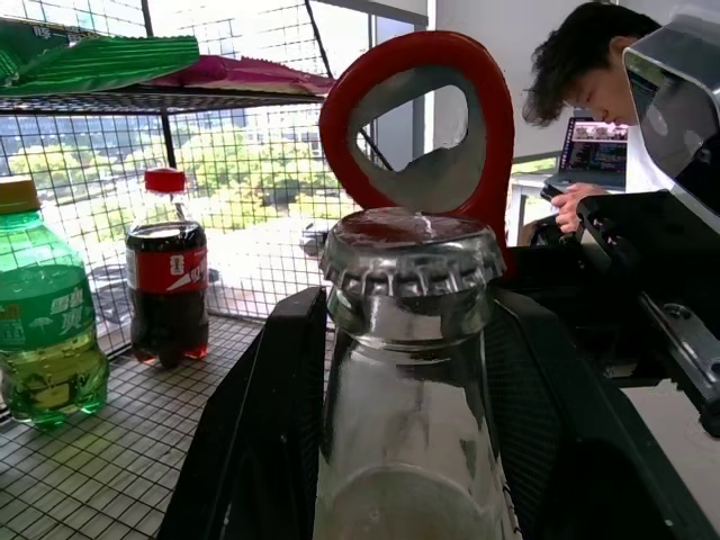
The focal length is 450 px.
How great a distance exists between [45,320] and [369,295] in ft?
0.894

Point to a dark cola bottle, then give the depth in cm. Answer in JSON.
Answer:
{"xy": [167, 286], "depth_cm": 34.2}

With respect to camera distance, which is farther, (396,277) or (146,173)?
(146,173)

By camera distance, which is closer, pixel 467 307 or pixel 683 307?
pixel 467 307

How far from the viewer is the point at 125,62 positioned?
154 millimetres

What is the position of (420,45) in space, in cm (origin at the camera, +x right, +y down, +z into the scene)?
(1.2, -4.3, 8.5)

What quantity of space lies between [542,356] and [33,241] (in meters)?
0.302

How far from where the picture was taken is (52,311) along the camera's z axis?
10.56 inches

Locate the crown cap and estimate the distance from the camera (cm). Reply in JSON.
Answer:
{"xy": [411, 250], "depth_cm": 7.1}

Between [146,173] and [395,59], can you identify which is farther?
[146,173]

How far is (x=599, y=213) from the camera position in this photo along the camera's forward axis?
5.38 inches

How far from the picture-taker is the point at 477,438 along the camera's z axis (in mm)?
85

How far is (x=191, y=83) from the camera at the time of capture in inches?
7.66

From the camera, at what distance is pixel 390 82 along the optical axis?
91 mm

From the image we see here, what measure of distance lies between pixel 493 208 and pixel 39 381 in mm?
303

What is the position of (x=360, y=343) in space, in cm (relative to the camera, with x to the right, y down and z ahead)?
(0.0, 1.4, 8.2)

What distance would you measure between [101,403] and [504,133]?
12.95 inches

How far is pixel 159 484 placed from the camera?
0.801ft

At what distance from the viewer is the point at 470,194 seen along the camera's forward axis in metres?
0.100
